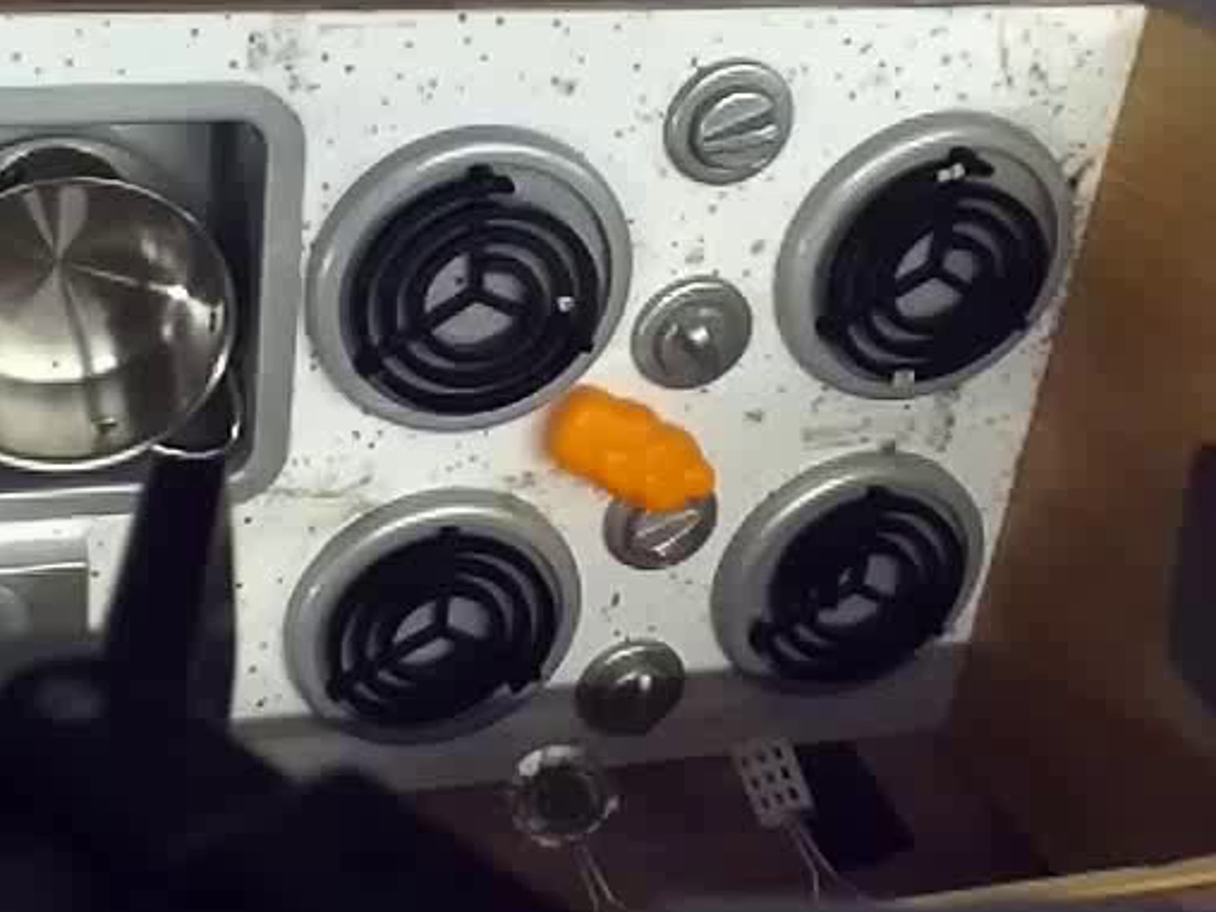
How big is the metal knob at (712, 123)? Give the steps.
Real span ≈ 5.0 cm
Opposite edges: (666, 123), (791, 123)
Span in pixels = 791 - 666 = 125 px
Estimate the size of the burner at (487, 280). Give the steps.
Real span ≈ 12.5 cm
Opposite edges: (312, 271), (622, 288)
Span in pixels = √((622 - 312)² + (288 - 271)²) = 310 px
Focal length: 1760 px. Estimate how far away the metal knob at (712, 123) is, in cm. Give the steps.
Depth = focal length · real span / span in pixels = 1760 · 5.0 / 125 = 70.4 cm
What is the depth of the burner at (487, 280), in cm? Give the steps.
Depth = focal length · real span / span in pixels = 1760 · 12.5 / 310 = 71.0 cm
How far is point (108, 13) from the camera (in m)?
0.632
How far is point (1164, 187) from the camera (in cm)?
71.6
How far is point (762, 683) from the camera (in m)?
0.833
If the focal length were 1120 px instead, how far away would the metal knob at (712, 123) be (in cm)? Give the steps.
Depth = focal length · real span / span in pixels = 1120 · 5.0 / 125 = 44.8 cm
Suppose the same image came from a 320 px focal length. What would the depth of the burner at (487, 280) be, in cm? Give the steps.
Depth = focal length · real span / span in pixels = 320 · 12.5 / 310 = 12.9 cm
